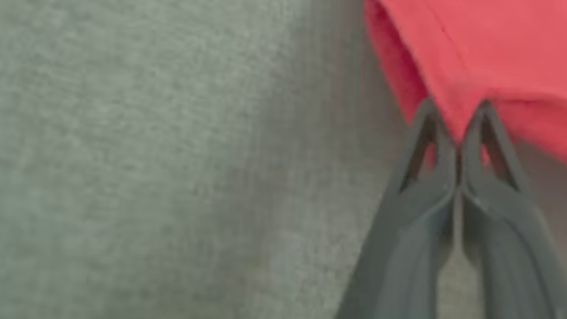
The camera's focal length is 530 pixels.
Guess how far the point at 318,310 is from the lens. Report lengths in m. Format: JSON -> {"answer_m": 0.134}
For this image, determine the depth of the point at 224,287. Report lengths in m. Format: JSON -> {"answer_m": 0.126}
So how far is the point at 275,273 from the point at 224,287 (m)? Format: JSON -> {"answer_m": 0.012}
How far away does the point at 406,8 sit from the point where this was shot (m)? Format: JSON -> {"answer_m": 0.171}
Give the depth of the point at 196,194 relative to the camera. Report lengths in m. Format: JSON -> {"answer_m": 0.130}
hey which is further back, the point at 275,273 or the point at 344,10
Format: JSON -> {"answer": "point at 344,10"}
